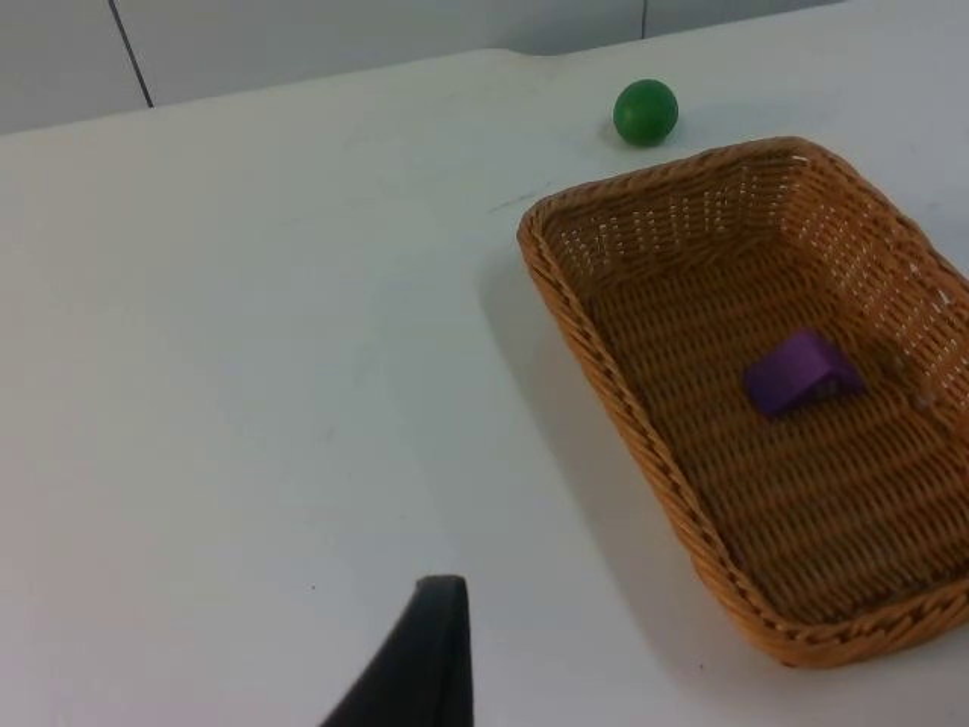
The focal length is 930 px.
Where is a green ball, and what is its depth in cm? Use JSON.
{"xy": [647, 109], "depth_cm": 64.3}
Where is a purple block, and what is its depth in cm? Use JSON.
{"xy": [806, 370], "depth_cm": 48.1}
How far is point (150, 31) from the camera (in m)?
0.69
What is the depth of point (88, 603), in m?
0.45
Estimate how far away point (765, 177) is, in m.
0.56
